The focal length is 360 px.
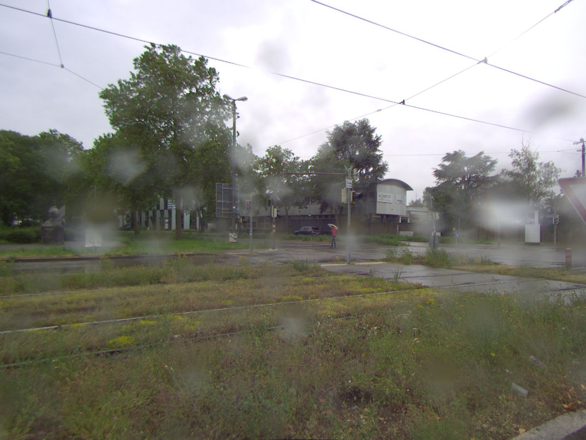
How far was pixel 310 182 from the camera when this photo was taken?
167 ft

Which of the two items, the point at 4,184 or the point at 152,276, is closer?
the point at 152,276

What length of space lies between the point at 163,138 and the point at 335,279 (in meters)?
30.0

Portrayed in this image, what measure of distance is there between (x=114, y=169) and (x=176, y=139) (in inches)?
246

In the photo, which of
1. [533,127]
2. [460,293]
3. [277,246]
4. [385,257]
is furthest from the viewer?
[277,246]

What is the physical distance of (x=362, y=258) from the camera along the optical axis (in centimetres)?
1614

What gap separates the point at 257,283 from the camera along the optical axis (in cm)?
884

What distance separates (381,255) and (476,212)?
2382 inches

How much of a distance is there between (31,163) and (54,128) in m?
27.5

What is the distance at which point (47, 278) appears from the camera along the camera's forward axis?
854 cm

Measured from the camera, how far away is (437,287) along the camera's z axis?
8173 millimetres

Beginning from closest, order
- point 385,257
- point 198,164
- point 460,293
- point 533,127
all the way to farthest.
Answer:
point 533,127 < point 460,293 < point 385,257 < point 198,164

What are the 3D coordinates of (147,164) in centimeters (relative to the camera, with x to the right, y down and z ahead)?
(-1279, -470, 3218)

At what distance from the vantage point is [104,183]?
38.3 meters

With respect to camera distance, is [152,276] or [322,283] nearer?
[322,283]

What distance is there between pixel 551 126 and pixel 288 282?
6131 millimetres

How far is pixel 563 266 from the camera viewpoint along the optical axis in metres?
12.7

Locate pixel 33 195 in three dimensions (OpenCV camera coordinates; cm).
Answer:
(-3457, -308, 4921)

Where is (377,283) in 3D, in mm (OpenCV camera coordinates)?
(2116, 1512, 8906)

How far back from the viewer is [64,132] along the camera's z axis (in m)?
68.3

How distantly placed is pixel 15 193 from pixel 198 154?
29736mm

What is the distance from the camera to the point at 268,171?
57105 millimetres

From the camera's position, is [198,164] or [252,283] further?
[198,164]
